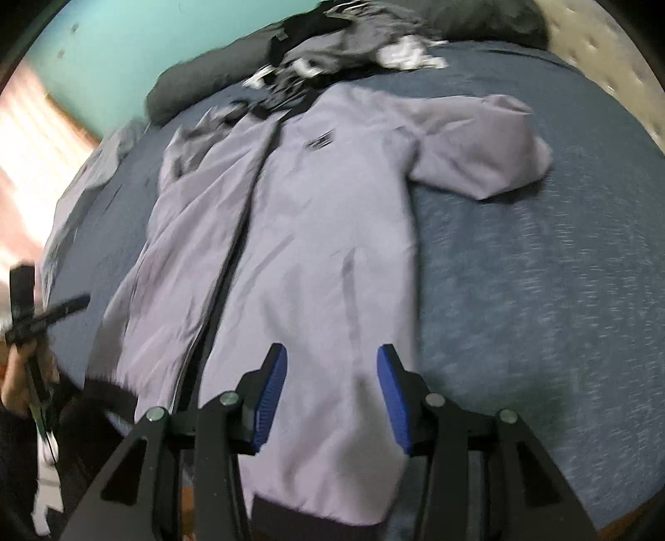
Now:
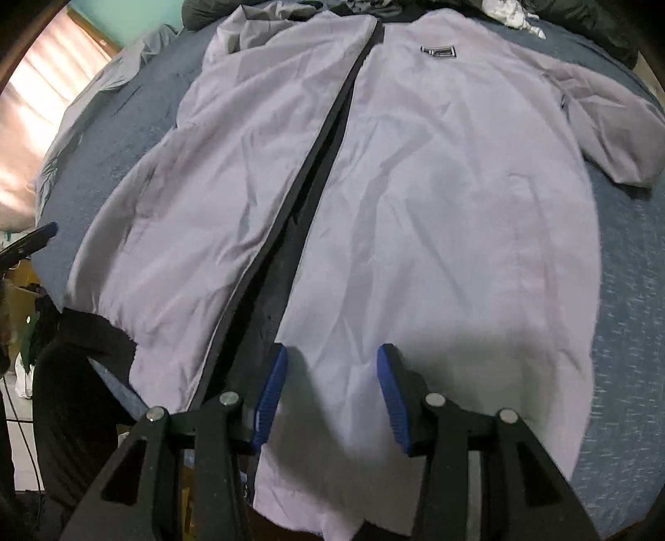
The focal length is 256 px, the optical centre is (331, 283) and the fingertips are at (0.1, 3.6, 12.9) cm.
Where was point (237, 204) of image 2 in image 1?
[185, 305]
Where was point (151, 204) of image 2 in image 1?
[138, 306]
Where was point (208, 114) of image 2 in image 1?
[165, 240]
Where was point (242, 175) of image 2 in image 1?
[188, 285]
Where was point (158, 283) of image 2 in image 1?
[146, 358]
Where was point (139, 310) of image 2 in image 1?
[137, 375]
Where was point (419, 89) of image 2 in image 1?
[292, 191]
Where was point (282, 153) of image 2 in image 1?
[208, 268]
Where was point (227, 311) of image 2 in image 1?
[183, 371]
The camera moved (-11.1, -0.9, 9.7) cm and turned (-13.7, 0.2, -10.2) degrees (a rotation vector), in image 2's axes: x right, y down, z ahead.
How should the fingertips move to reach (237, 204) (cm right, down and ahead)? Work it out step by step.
Match in image 1: (185, 305)
Lens distortion: too large to triangulate
Estimated depth ≈ 15.2 cm
Right of the camera ≈ -6.1 cm
Down from the camera ≈ -5.1 cm
From the fingertips = (right, down, depth) − fingertips = (-6.1, -5.1, 15.2) − (0.1, 3.6, 12.9) = (-6.2, -8.7, 2.3) cm
Between the fingers? no
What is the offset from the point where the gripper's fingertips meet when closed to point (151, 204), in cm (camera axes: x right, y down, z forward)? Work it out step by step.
Match in image 1: (138, 306)
Lens distortion: too large to triangulate
Estimated depth ≈ 18.0 cm
Right of the camera ≈ -16.2 cm
Down from the camera ≈ -7.1 cm
From the fingertips = (right, down, depth) − fingertips = (-16.2, -7.1, 18.0) − (0.1, 3.6, 12.9) = (-16.3, -10.7, 5.1) cm
Between the fingers? no
